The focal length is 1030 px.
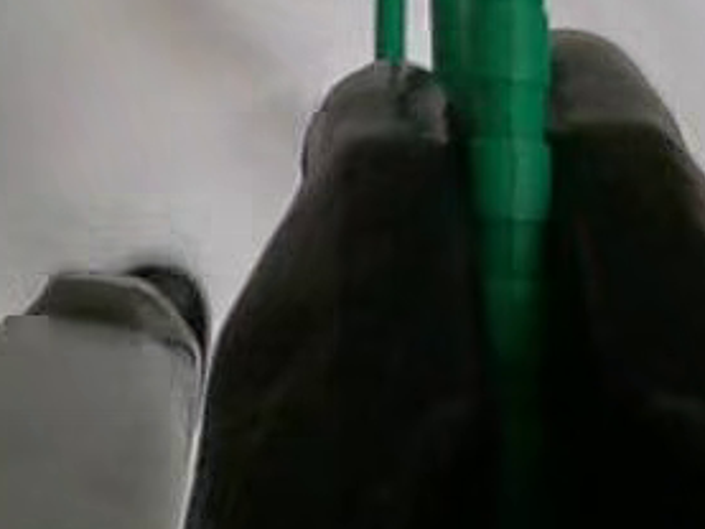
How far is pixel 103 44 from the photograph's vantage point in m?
0.61

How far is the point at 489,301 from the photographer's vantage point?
6.5 cm

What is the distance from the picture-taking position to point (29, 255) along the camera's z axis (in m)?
0.62

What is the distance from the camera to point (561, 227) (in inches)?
2.60

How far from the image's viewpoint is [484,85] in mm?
69

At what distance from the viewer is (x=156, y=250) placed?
0.63m

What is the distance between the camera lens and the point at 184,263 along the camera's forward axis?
2.090 feet

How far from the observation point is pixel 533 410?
65 millimetres
